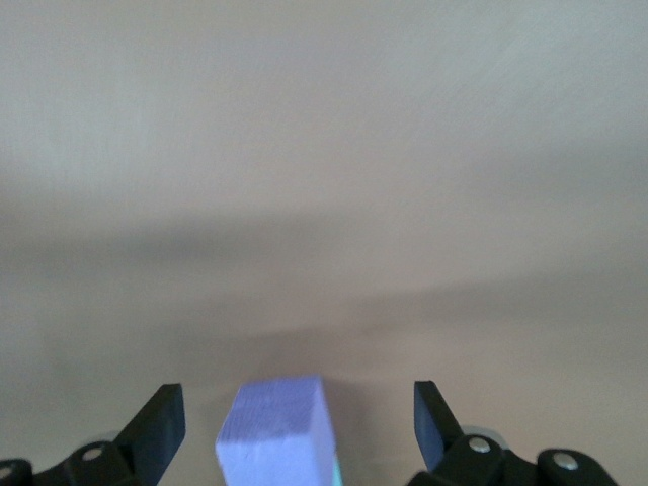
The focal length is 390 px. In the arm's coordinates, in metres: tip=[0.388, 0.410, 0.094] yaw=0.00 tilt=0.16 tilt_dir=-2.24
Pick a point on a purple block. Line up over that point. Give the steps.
Purple block: pixel (279, 430)
Going straight down, the gripper lands at: (323, 299)
Error right in the picture: about -0.020 m
Error up in the picture: about -0.056 m
Picture right, in the arm's axes = (cos(yaw), sin(yaw)) = (cos(0.00), sin(0.00)) = (1.000, 0.000)
Picture up, in the arm's axes = (-sin(yaw), cos(yaw)) = (0.000, 1.000)
Move = error right * picture right + error up * picture up = -0.020 * (1.000, 0.000) + (-0.056) * (0.000, 1.000) = (-0.020, -0.056) m
New position = tip + move = (0.388, 0.410) + (-0.020, -0.056) = (0.368, 0.354) m
Length of the move = sqrt((-0.020)^2 + (-0.056)^2) = 0.059 m
Lined up before the move (within 0.02 m)? 0.059 >= 0.02, so no
